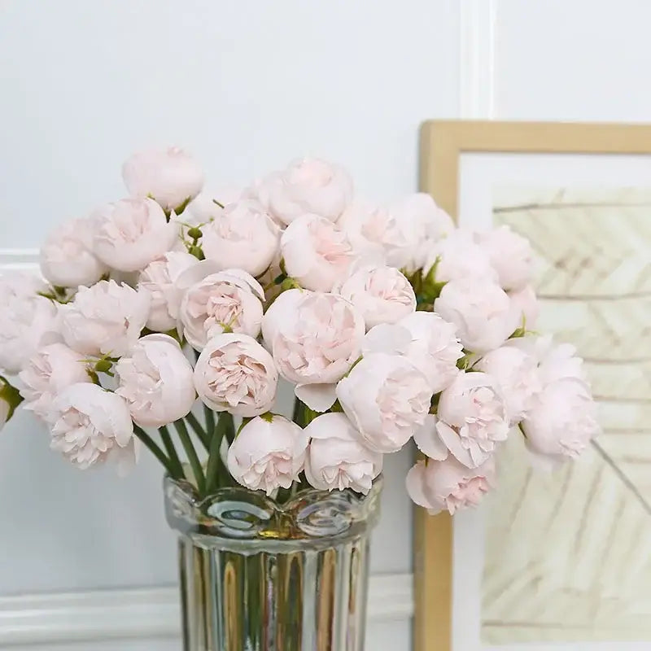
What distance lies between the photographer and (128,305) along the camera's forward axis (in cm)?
56

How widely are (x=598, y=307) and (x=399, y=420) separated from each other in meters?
0.45

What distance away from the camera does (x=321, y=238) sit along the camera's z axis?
57cm

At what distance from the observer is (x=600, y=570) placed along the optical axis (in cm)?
87

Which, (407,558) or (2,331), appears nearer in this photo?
(2,331)

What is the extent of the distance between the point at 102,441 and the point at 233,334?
0.12 meters

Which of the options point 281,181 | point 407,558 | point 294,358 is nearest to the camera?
point 294,358

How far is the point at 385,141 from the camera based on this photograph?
85 centimetres

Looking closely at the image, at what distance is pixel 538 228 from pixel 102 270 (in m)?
0.48

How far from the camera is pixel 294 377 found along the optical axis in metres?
0.53

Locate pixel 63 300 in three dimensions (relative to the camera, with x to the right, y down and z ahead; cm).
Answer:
(-22, -2, 65)

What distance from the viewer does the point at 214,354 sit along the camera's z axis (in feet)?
1.71

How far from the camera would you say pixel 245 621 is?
63cm

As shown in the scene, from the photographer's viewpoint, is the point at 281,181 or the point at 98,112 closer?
the point at 281,181

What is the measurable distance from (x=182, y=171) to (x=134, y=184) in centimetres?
4

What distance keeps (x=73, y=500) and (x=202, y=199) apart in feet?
1.19

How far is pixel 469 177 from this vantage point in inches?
33.4

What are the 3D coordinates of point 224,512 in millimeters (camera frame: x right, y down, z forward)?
(-79, 146, 620)

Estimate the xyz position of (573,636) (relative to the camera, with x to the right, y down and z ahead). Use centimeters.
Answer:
(27, 34, 87)

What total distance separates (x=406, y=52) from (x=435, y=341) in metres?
0.43

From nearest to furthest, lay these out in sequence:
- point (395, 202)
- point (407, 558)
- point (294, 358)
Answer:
point (294, 358) → point (395, 202) → point (407, 558)

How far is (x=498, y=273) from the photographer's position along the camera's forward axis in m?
0.69

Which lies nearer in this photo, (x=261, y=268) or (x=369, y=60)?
(x=261, y=268)
